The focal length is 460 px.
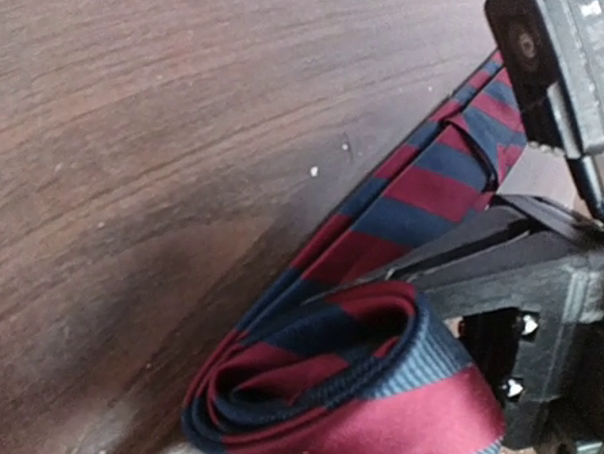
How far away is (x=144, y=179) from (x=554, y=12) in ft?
0.384

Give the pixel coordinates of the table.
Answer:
[92, 126]

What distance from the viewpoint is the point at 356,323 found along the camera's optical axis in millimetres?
105

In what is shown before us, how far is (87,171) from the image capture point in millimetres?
116

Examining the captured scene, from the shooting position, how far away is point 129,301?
0.381 feet

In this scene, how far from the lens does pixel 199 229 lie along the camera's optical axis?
0.134 m

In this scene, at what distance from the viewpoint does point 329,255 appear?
15.4cm

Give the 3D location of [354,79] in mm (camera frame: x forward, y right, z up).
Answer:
(193, 22, 65)

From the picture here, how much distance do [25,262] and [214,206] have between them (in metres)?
0.059

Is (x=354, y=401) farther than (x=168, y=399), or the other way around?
(x=168, y=399)

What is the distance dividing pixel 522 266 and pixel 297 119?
0.098 m

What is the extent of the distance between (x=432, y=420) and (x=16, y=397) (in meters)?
0.097

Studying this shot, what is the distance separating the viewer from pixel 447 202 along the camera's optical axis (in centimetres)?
19.0

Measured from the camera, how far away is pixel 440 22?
0.261 m

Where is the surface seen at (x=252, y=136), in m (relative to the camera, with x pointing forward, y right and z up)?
(0.153, -0.017, 0.031)

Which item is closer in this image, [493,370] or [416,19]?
[493,370]

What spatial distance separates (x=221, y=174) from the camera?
14.3cm

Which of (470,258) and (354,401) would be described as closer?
(354,401)
